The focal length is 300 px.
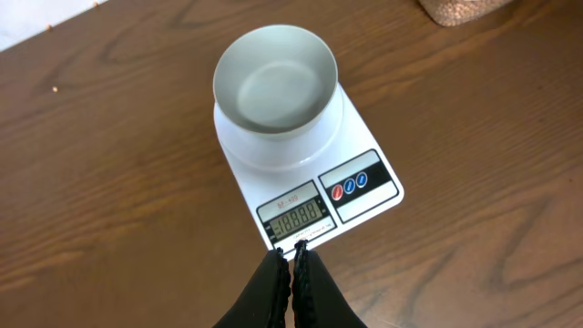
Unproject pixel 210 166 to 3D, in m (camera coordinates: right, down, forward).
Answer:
(-0.099, 0.002, 0.350)

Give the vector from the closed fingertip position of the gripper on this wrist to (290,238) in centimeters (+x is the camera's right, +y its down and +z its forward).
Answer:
(-0.3, 4.1, 20.5)

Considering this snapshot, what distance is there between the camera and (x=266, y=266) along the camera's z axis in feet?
0.268

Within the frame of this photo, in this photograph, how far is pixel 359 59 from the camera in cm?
37.2

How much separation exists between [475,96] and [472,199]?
124 millimetres

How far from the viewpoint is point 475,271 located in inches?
11.38

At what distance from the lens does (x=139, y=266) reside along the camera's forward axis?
32.5 cm

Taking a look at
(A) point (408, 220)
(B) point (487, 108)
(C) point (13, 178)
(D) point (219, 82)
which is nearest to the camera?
(D) point (219, 82)

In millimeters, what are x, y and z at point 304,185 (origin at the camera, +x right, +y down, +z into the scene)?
(11, 22, 310)

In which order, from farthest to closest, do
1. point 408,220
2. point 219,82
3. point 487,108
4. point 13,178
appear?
point 13,178
point 487,108
point 408,220
point 219,82

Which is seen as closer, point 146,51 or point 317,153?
point 317,153

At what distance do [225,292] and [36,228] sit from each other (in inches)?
9.72

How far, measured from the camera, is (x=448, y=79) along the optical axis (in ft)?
1.153

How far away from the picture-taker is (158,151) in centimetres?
36.3

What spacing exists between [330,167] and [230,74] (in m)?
0.141

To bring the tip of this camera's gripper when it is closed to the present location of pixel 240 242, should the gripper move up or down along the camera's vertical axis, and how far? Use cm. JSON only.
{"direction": "down", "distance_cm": 5.1}

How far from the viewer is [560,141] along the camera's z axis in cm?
31.6

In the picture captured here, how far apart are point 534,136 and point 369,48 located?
0.211 metres

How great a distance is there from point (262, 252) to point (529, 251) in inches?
10.52

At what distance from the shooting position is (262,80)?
0.327 m

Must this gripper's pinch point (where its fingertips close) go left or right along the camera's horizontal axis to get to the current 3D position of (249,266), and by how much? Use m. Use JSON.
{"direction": "left", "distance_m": 0.047}

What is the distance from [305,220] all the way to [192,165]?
6.01 inches

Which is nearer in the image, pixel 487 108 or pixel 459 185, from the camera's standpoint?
pixel 459 185

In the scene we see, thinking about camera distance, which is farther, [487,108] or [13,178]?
[13,178]

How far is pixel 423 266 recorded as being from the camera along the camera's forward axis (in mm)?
295

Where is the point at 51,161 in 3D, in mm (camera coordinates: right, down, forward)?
(-311, -3, 375)

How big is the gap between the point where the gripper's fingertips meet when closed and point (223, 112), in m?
0.207
